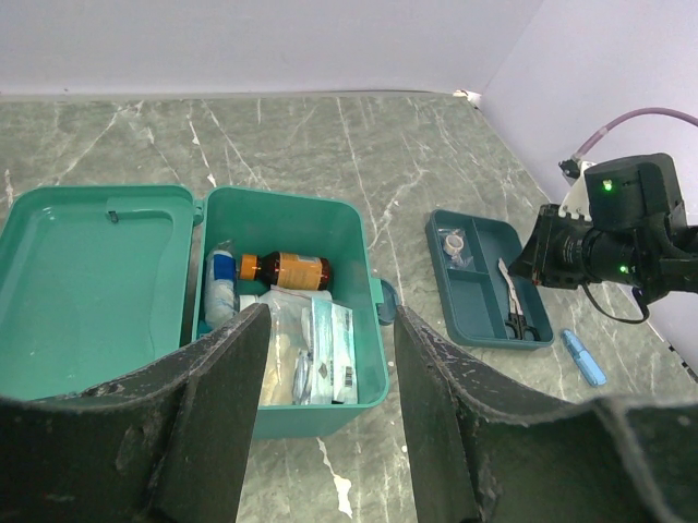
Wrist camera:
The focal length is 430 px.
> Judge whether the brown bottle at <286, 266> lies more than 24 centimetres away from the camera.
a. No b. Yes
b.
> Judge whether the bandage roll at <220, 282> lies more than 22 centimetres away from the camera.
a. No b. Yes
b.
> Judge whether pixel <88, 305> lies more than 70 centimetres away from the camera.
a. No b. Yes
a.
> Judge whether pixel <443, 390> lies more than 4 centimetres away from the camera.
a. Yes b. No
a.
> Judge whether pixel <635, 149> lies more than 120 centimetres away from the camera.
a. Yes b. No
b.
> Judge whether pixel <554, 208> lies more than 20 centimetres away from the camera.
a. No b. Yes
b.
